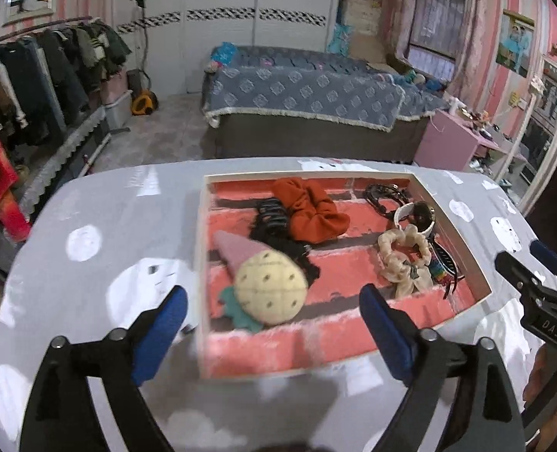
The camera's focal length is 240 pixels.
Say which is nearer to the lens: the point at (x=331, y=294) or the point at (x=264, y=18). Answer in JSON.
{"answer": "point at (x=331, y=294)"}

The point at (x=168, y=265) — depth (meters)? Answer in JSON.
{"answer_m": 0.23}

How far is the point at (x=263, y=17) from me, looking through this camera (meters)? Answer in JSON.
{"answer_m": 2.16}

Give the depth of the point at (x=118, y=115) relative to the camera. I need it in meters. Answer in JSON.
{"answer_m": 1.94}

